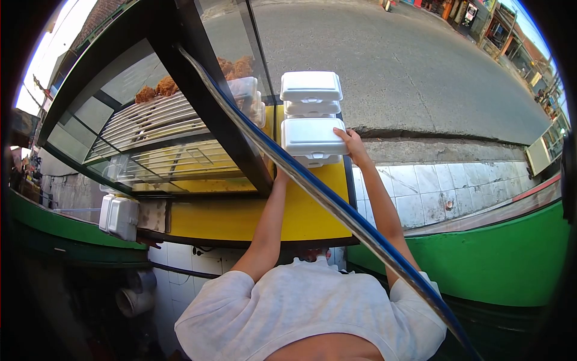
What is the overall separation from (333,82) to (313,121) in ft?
0.47

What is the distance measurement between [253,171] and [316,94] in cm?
29.0

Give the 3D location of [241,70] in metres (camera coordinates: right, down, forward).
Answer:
(-0.121, -0.250, 0.371)

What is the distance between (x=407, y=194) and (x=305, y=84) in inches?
56.10

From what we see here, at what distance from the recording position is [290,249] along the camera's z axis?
713mm

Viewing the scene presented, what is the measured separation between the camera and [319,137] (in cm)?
48.2

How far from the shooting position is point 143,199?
1.965 ft

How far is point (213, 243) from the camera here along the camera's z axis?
66.6 centimetres

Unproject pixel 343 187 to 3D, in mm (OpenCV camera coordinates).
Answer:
(164, 33, 592)

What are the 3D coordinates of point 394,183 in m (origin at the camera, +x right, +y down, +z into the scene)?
(0.901, 0.053, 1.472)

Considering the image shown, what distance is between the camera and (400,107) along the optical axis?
170.9cm

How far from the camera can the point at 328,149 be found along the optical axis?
48.2cm

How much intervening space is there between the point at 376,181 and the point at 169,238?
751mm

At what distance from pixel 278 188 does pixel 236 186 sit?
0.16 metres

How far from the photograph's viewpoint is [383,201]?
418 mm

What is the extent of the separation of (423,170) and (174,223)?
193.6 centimetres

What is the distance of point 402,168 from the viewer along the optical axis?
4.939 feet

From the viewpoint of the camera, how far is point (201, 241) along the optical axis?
2.124ft
